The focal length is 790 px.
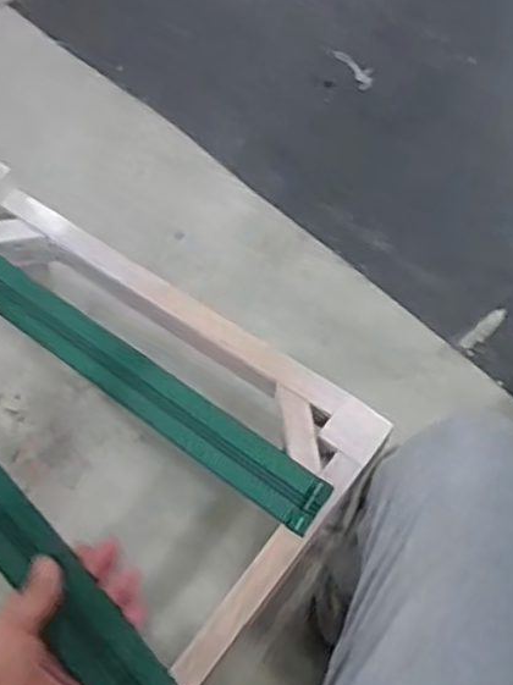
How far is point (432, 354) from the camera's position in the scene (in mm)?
1146

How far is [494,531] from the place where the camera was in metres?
0.515

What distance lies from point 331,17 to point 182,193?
0.444 metres

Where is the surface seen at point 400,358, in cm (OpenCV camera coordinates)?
(20.6, 2.2, 114.2)

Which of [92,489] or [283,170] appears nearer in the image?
[92,489]

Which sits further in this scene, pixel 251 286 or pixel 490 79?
pixel 490 79

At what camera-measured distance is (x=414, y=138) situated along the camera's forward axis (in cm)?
131.8

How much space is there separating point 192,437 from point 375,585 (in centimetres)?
20.4

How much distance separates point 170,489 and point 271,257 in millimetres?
389

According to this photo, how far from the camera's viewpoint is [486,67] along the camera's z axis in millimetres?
1366

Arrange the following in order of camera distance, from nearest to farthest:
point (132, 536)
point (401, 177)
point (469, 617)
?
point (469, 617)
point (132, 536)
point (401, 177)

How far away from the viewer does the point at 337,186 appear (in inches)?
50.93

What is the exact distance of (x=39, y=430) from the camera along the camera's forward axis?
1111 millimetres

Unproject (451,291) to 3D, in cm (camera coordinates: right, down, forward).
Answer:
(29.3, -7.8, 119.2)

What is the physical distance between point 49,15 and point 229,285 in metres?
0.666

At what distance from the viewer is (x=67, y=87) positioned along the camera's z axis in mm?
1369

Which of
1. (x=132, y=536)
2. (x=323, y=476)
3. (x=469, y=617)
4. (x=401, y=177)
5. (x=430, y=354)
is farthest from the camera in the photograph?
(x=401, y=177)

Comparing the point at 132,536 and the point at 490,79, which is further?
the point at 490,79

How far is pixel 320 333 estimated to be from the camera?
1.156 meters

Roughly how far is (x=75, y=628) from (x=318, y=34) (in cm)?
117.2

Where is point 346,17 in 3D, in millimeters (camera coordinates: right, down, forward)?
(164, -591, 1414)

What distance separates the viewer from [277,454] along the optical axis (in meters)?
0.656

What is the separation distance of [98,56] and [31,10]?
0.563 ft
